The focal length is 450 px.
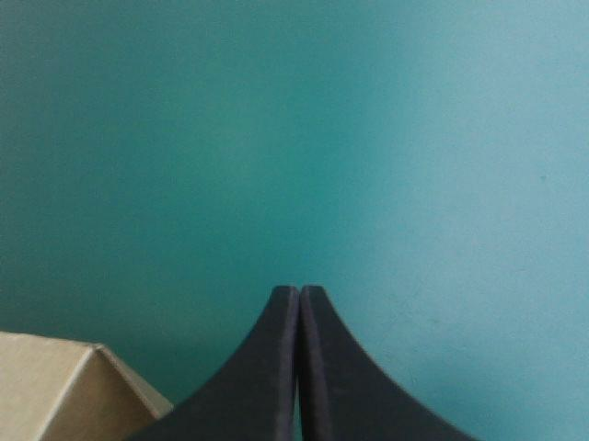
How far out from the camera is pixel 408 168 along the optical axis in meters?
0.34

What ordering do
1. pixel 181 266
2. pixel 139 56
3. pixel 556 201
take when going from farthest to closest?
pixel 139 56 > pixel 181 266 > pixel 556 201

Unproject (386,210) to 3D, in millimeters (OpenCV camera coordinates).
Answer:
(67, 8, 328)

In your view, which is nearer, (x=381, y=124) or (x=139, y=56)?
(x=381, y=124)

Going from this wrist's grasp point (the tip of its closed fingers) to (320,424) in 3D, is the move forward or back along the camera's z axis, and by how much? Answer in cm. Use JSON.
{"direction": "back", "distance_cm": 5.8}

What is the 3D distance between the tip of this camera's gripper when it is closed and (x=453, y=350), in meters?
0.20

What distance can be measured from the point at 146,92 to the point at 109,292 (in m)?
0.19

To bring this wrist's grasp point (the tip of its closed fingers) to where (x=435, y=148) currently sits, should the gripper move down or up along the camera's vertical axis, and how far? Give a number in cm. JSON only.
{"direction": "up", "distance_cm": 6.9}

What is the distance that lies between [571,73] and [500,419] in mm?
235

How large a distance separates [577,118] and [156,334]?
340 millimetres

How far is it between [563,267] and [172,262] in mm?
279

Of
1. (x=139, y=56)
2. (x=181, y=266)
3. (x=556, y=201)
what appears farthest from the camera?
(x=139, y=56)

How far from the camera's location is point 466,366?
277 millimetres

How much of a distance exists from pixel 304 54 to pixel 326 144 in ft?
0.31

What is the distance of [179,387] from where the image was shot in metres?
0.33

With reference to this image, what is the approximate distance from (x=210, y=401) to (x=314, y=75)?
1.153ft

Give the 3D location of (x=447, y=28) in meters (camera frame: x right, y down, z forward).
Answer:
(0.123, -0.136, 0.366)

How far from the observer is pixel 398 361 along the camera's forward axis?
290 millimetres

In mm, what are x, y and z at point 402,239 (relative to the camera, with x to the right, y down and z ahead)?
(76, 28, 317)

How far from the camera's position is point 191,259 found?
368mm

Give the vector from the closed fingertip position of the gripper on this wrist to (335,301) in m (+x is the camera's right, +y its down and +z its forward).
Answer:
(0.028, 0.040, 0.195)

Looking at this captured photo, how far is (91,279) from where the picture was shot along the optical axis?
392 mm

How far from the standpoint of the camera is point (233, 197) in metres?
0.38

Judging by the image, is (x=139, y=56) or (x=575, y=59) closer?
(x=575, y=59)

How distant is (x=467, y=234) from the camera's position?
0.30 metres

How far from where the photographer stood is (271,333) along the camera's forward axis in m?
0.09
